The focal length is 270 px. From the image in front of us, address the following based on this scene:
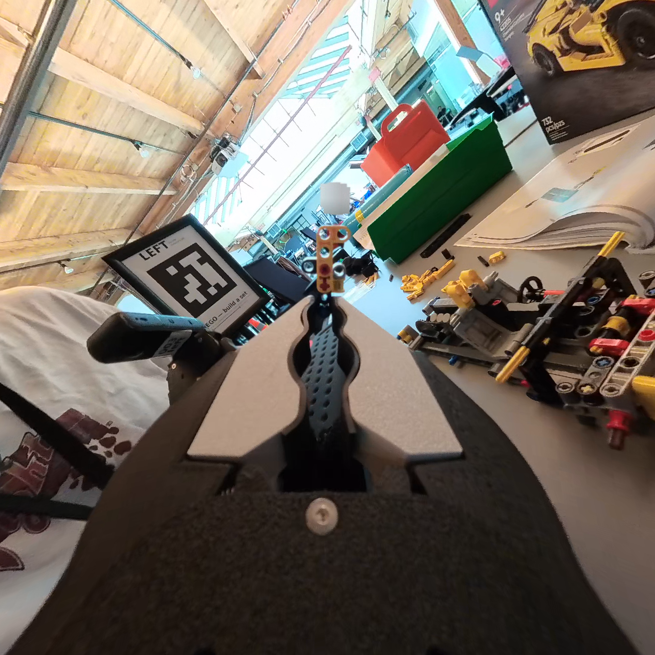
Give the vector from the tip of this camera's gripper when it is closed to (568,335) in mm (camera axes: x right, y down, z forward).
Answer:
(143, 20, 10)

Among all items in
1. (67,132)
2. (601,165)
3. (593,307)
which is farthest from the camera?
(67,132)

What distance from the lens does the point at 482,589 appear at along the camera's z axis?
41 millimetres

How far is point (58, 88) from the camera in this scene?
260.6 centimetres

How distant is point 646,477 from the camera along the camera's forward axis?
110 millimetres

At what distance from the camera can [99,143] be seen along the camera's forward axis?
11.097 ft

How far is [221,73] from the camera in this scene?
3.893 metres

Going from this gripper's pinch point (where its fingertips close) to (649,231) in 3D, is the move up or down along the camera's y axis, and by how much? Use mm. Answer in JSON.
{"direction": "up", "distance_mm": 46}

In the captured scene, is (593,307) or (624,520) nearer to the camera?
(624,520)

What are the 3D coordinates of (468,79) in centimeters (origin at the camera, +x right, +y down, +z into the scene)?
(225.2, -397.1, 439.7)

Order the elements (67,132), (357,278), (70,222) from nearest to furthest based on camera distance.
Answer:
(357,278) → (67,132) → (70,222)

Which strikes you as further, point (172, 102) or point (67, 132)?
point (172, 102)

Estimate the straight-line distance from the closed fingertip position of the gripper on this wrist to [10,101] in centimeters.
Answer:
343.5

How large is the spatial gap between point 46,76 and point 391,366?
4125mm

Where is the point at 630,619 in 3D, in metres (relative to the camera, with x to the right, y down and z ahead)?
(0.098, 0.095, 0.089)

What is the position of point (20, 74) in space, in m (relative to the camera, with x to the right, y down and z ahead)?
(-2.190, -1.805, 1.963)

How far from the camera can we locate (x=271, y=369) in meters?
0.087

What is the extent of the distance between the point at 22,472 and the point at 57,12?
3146 mm

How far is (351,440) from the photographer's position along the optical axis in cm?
7.2

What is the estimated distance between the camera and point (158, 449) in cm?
6.5

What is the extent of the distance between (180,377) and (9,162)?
4.363 metres

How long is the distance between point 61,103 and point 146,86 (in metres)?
0.969

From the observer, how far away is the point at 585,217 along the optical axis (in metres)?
0.210

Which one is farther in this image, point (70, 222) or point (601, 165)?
point (70, 222)

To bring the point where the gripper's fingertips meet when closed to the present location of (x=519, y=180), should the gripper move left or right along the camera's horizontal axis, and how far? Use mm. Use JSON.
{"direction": "right", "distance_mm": 310}

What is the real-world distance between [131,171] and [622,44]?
5.403 m

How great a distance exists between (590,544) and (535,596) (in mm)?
107
